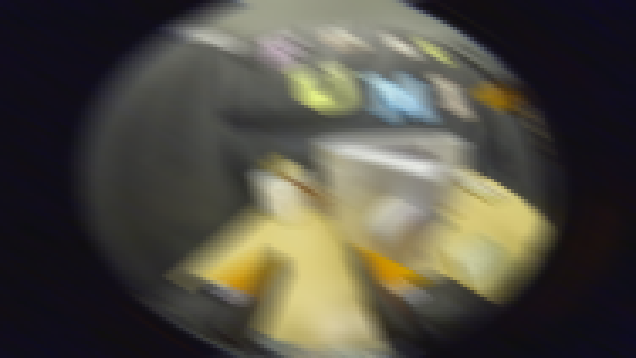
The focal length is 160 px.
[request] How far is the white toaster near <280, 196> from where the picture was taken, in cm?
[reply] 55.7cm
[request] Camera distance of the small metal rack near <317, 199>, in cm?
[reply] 57.9cm
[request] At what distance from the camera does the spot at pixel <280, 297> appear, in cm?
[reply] 23.9cm
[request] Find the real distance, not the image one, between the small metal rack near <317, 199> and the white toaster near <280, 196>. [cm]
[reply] 13.2cm
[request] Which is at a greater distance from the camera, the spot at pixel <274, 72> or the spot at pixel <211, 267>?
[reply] The spot at pixel <274, 72>
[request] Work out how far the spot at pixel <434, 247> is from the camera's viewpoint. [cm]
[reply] 29.2cm
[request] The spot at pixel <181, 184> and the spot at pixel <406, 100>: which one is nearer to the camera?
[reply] The spot at pixel <181, 184>
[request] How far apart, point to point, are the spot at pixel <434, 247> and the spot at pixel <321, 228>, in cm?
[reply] 35.6cm
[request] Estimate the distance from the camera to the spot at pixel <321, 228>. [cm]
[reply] 50.4cm
